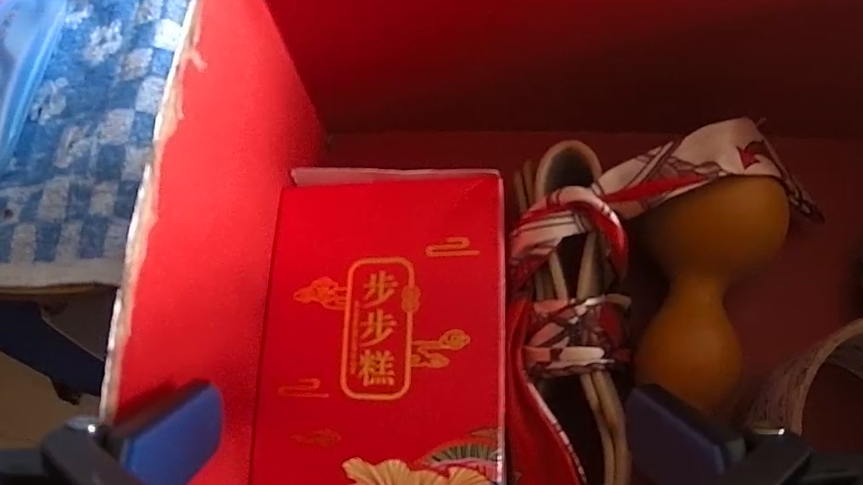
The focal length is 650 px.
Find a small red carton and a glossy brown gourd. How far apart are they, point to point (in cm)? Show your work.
Small red carton: pixel (377, 416), depth ≈ 19.9 cm
Glossy brown gourd: pixel (726, 228), depth ≈ 20.4 cm
Offset in the image plane ≈ 13.1 cm
Depth offset = 20.4 - 19.9 = 0.5 cm
Straight-line distance = sqrt(offset in the image plane^2 + depth offset^2) = sqrt(13.1^2 + 0.5^2) = 13.1 cm
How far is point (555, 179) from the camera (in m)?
0.226
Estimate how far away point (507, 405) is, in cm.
19.8
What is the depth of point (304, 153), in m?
0.262
